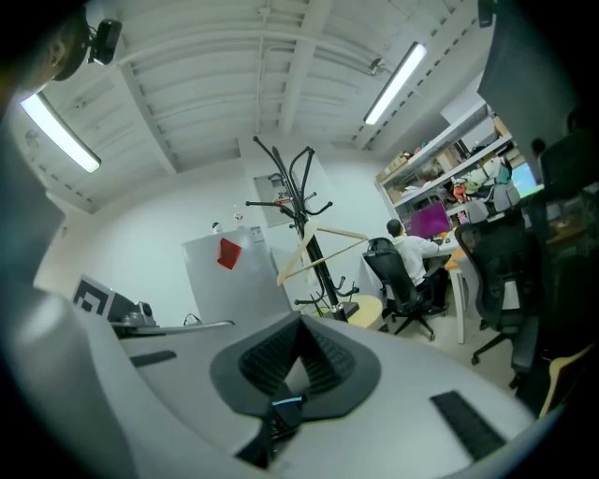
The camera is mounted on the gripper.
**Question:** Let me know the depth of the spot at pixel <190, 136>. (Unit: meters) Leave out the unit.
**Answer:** 1.23

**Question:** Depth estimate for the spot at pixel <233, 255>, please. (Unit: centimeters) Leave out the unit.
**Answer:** 84

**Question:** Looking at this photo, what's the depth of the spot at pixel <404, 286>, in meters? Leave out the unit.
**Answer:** 1.09

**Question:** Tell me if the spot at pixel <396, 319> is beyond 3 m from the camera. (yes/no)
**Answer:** no

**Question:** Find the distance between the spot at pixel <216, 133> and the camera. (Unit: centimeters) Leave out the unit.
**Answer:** 138

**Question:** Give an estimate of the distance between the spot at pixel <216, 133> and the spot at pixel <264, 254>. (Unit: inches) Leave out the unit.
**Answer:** 67

